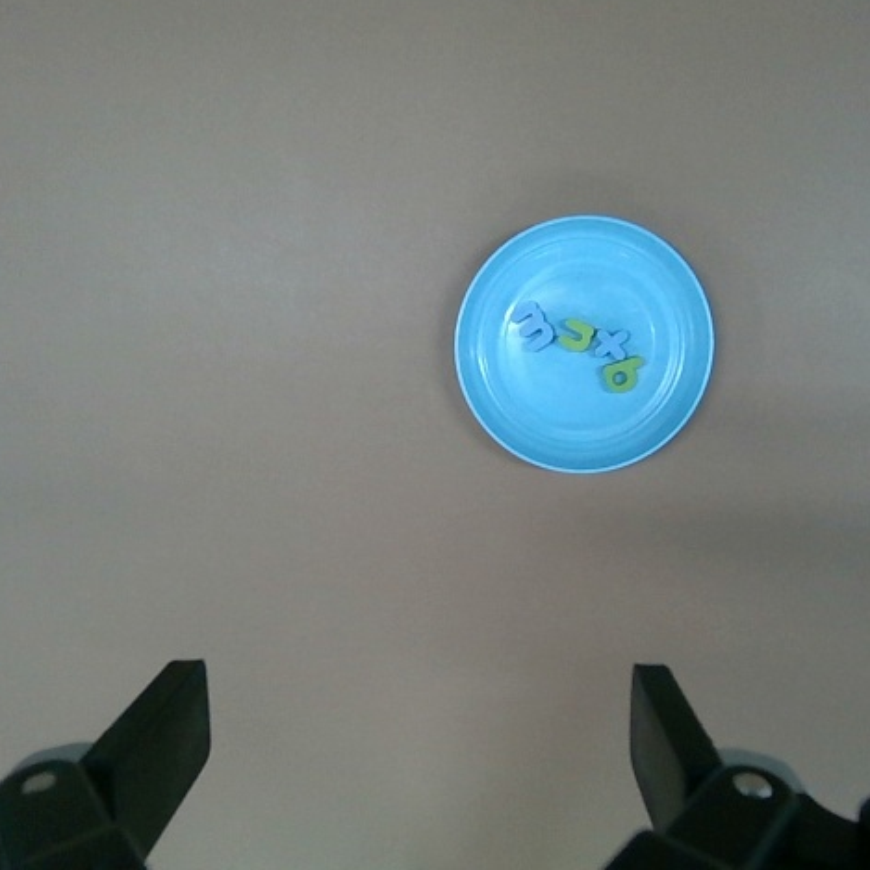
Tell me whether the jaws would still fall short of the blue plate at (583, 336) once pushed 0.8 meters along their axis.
no

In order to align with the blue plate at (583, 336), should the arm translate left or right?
right

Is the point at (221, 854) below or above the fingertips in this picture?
below

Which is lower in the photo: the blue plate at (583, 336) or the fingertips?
the fingertips

